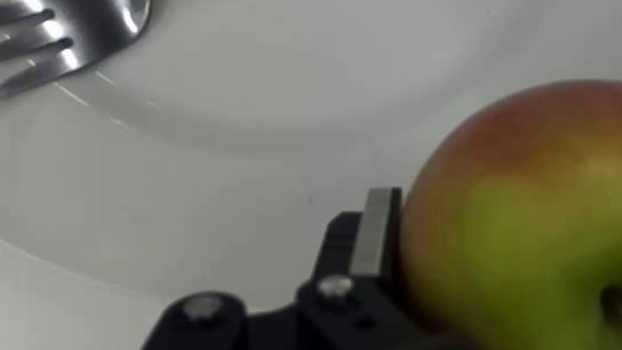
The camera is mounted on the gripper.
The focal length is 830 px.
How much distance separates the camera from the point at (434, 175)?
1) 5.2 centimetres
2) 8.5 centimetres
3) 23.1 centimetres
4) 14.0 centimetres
4) 14.0 centimetres
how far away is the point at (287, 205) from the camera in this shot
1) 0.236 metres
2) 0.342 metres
1) 0.236 metres
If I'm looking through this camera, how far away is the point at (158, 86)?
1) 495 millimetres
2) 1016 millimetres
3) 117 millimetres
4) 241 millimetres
4) 241 millimetres
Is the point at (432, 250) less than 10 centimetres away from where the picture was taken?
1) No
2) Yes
1) No
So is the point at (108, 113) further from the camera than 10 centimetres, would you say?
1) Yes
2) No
1) Yes
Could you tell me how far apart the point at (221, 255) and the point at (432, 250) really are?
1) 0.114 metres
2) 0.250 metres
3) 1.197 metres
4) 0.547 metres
1) 0.114 metres
